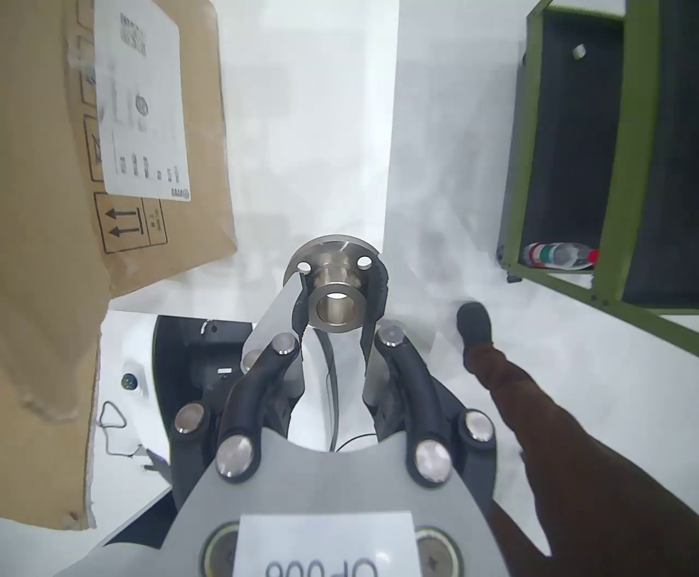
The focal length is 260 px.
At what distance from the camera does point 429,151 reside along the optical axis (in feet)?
2.60

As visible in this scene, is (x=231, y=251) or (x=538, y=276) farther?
(x=538, y=276)

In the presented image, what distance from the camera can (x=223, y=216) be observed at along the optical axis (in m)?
0.26

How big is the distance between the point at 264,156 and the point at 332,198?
0.262 feet

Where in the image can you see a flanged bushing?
(333, 257)

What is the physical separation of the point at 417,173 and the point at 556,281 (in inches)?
19.27

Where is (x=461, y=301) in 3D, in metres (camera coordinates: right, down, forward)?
(0.422, 0.079, 0.891)

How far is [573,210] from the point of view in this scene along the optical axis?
66.4 cm

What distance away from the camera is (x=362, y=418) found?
1.05 meters

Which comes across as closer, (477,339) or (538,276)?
(538,276)

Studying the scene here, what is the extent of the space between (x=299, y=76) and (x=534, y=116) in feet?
2.23

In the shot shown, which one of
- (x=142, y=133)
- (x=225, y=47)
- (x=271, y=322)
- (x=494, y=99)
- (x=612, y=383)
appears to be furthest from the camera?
(x=612, y=383)

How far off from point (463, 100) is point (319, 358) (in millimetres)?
862

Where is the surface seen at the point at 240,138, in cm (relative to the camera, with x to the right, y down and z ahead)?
(-9.8, -14.0, 25.8)

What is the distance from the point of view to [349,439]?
1.06 meters

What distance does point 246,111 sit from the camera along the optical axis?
25.0 cm

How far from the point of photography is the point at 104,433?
1.20m

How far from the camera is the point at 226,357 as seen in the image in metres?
0.77
